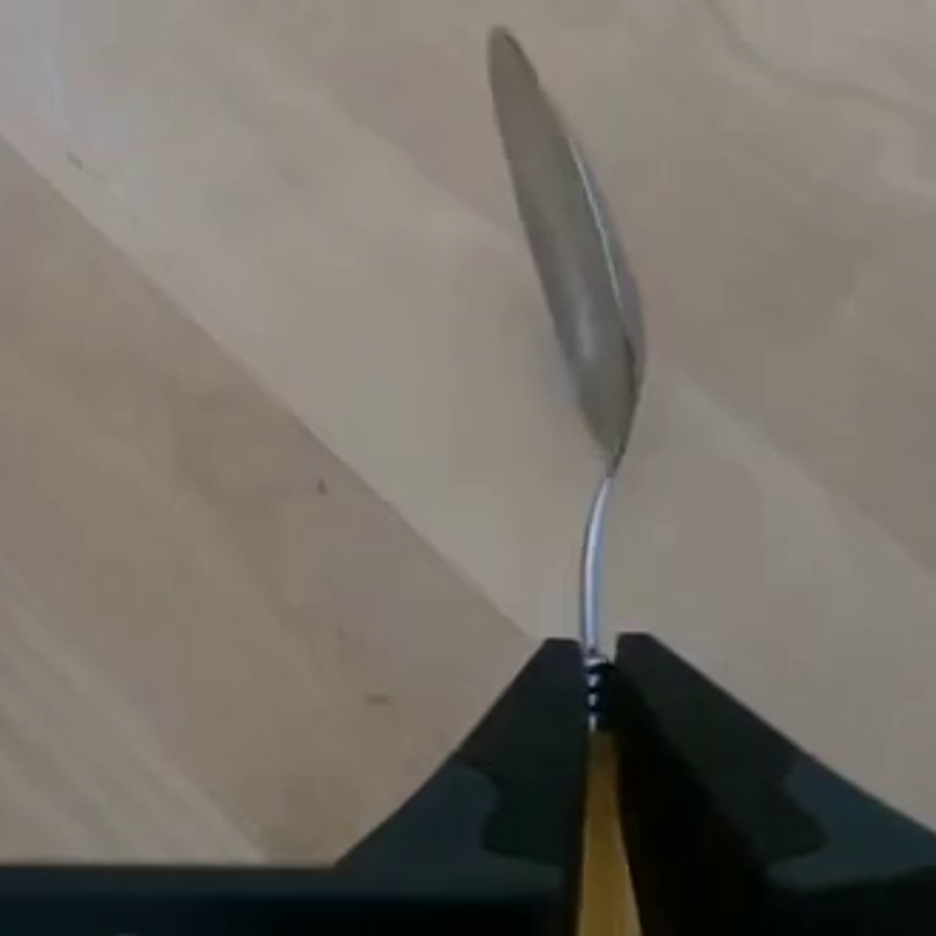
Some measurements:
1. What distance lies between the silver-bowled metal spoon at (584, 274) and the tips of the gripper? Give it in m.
0.062
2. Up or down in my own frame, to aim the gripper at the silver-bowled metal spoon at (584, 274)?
up
